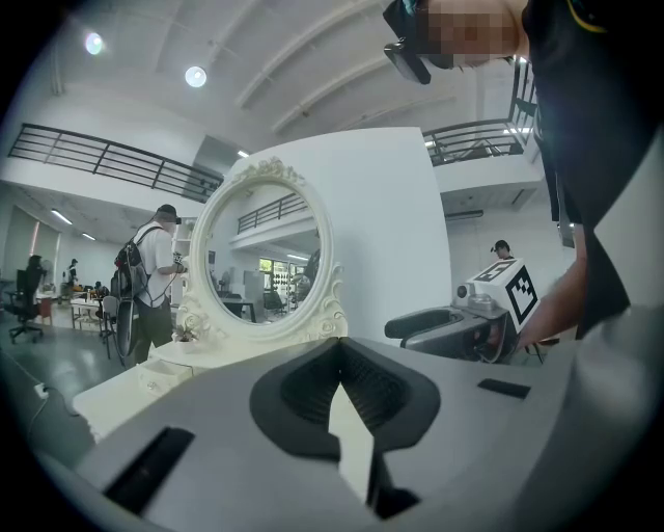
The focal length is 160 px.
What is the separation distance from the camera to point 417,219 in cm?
68.2

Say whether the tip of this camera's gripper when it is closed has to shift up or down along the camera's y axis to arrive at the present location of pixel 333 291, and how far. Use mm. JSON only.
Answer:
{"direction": "down", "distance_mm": 47}

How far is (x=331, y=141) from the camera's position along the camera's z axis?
1.098m

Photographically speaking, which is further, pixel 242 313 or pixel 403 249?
pixel 403 249

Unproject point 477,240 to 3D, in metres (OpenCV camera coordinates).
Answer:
(2.952, -0.486, 2.536)

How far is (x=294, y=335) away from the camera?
52.6cm

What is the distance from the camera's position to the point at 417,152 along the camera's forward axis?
0.712 m

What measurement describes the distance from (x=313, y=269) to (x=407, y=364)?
570mm

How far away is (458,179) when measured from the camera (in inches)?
82.42

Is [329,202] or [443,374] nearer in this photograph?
[443,374]

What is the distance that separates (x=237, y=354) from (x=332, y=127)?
19.431 feet

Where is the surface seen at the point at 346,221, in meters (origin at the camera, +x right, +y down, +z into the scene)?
(0.069, -0.244, 0.880)

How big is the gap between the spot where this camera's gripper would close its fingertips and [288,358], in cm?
4.8

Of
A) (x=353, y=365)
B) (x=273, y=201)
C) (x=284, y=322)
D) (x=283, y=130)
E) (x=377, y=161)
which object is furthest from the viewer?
(x=283, y=130)

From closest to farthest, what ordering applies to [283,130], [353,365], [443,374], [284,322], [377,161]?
[443,374] → [353,365] → [284,322] → [377,161] → [283,130]

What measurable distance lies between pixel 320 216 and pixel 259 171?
0.315m

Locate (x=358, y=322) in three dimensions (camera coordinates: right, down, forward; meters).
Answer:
(0.122, 0.293, 0.752)

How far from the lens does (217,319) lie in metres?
0.473

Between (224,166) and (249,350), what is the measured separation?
4.873m

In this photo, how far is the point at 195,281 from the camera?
46.0cm

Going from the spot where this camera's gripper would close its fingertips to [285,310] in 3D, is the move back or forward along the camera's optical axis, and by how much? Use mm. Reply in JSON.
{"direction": "forward", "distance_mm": 476}

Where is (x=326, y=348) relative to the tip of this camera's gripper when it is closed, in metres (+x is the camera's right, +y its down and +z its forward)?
(-0.013, 0.002, -0.014)

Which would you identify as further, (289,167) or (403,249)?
(403,249)

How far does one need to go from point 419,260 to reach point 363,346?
675 millimetres

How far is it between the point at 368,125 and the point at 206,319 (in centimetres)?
571.5

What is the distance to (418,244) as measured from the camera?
668 mm

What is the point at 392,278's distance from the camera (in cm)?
70.5
